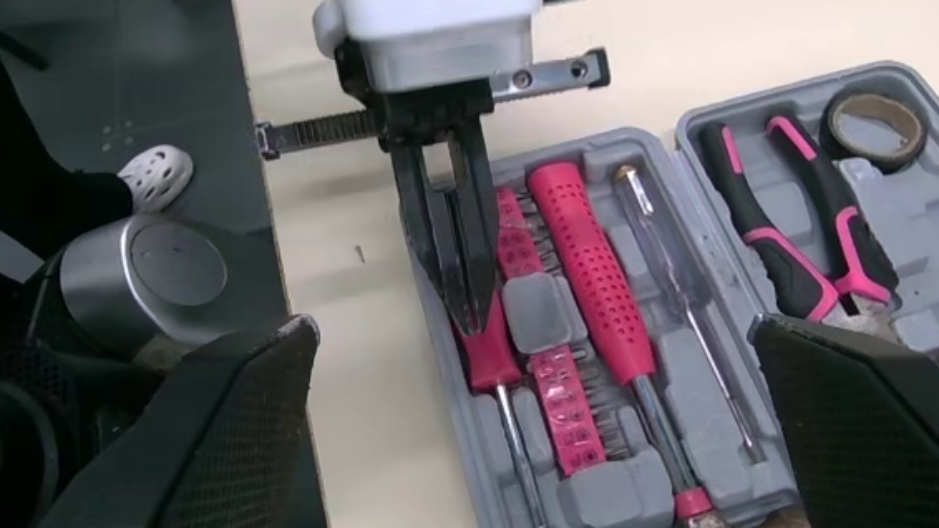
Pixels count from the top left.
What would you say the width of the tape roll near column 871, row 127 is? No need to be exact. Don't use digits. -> four centimetres
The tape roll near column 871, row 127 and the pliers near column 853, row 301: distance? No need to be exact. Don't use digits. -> nine centimetres
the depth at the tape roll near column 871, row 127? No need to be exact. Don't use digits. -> twenty-nine centimetres
